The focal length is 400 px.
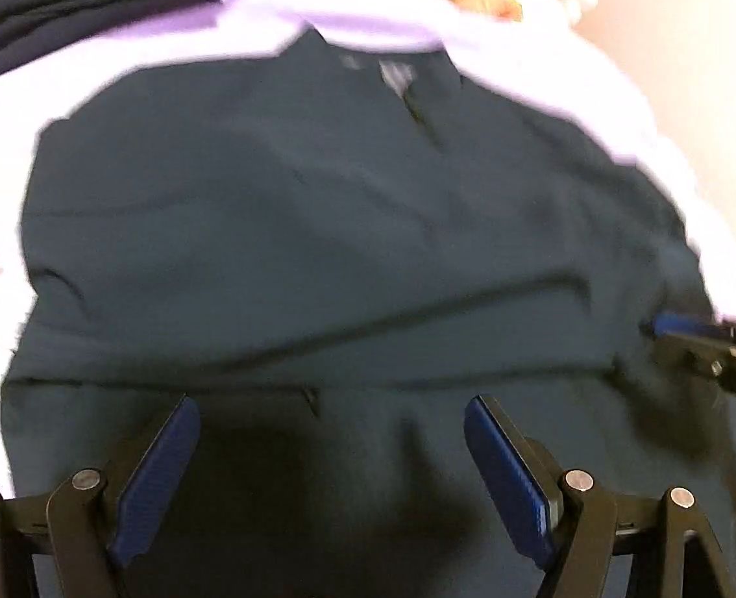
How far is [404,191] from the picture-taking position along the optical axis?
0.709 ft

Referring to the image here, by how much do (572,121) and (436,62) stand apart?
0.17 metres

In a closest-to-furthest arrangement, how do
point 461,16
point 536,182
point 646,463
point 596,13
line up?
1. point 646,463
2. point 536,182
3. point 461,16
4. point 596,13

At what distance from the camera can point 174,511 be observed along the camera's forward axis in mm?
114

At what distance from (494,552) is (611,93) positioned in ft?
2.34

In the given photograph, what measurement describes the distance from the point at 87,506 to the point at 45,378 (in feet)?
0.30

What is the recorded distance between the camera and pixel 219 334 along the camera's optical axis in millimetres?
140

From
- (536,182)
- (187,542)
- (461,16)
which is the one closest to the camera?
(187,542)

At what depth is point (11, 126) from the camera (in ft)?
0.61

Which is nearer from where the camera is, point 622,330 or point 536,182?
point 622,330

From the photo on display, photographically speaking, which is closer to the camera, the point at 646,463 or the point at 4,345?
the point at 4,345

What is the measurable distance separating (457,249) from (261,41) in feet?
1.00

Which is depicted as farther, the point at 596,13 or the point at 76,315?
the point at 596,13

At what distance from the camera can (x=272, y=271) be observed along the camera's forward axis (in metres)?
0.16

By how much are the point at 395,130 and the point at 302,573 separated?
274 millimetres

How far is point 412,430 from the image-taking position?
16.0 cm

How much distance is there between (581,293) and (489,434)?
14.9 cm

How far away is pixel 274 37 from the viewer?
0.34 metres

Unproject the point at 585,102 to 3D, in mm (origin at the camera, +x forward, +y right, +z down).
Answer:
(516, 353, -307)

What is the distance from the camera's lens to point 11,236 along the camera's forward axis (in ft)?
0.49

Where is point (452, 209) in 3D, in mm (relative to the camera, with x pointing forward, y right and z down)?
(219, 48, -50)

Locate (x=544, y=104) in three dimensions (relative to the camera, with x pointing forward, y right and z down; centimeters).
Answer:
(45.2, 24.1, -25.5)

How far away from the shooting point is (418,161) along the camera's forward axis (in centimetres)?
24.1
